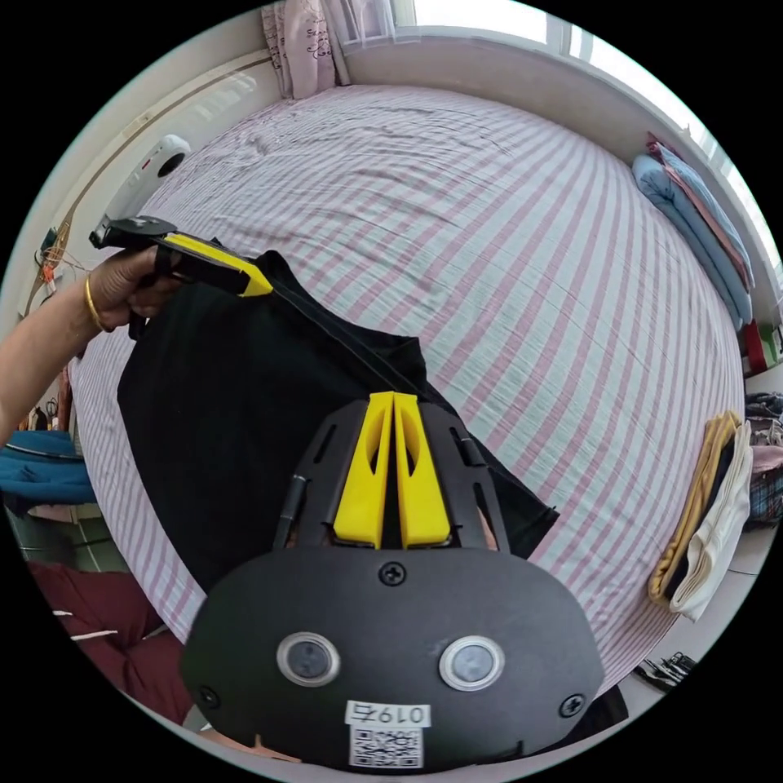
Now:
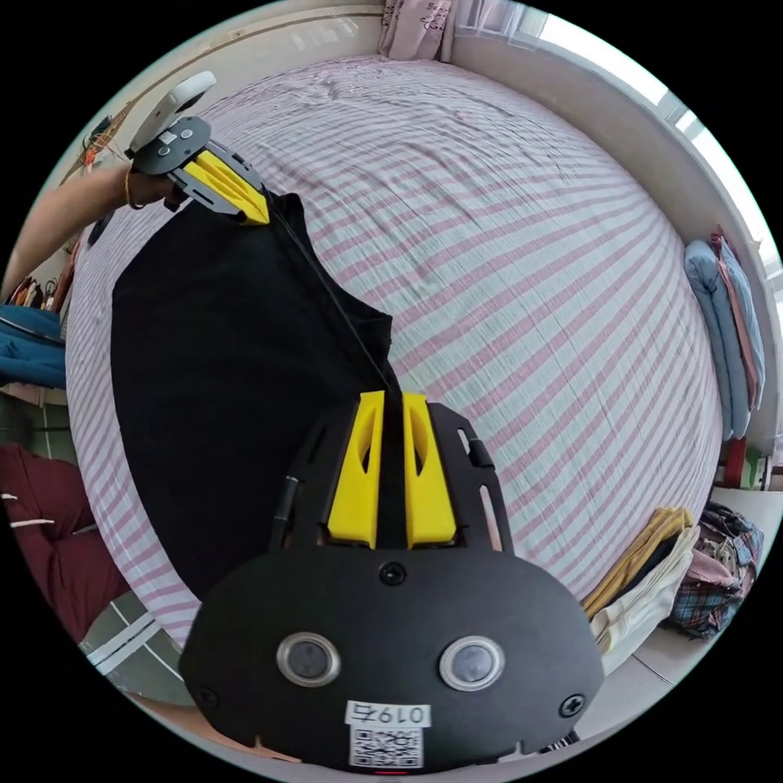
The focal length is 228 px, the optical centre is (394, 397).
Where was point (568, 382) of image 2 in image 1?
[592, 339]
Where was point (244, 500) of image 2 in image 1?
hidden
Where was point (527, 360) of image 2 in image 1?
[551, 333]
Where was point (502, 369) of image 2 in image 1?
[533, 349]
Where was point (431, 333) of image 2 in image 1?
[458, 340]
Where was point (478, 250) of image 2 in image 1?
[466, 248]
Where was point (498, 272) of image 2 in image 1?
[492, 262]
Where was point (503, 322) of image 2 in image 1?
[516, 306]
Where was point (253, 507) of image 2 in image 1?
hidden
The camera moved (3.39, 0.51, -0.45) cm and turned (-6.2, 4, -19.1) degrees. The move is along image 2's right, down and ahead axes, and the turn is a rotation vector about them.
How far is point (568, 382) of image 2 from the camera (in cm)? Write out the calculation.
Match in image 1: (592, 339)
Lens distortion: too large to triangulate
Depth by eye ≈ 24.5 cm
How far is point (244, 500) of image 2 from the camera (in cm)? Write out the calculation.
Match in image 1: hidden, so can't triangulate
Depth by eye ≈ 20.8 cm
